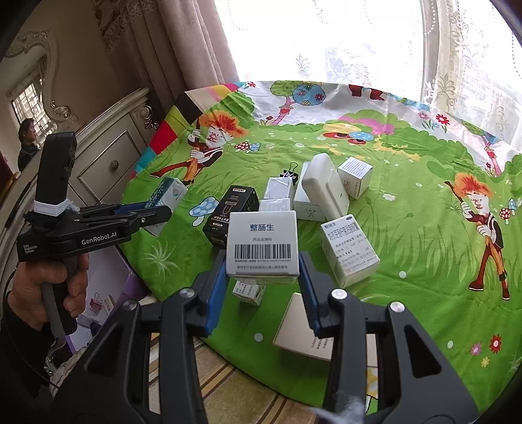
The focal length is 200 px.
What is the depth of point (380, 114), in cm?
41.3
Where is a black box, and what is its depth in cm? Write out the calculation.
Location: (238, 199)
Edge pixels: (208, 238), (253, 188)
Size in pixels = √((253 − 208)² + (238 − 188)²) = 67 px
True size ≈ 9.0 cm
Distance from the camera = focal length × true size / size in pixels = 200 × 9.0 / 67 = 26.9 cm
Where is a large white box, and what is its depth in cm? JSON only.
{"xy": [350, 255], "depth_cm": 18.0}
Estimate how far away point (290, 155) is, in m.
0.376
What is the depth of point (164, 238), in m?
0.293
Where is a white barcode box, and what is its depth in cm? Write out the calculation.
Location: (261, 246)
Edge pixels: (226, 249), (297, 247)
Size in pixels = √((297 − 226)² + (249 − 247)²) = 71 px
True size ≈ 3.7 cm
Distance from the camera = focal length × true size / size in pixels = 200 × 3.7 / 71 = 10.4 cm
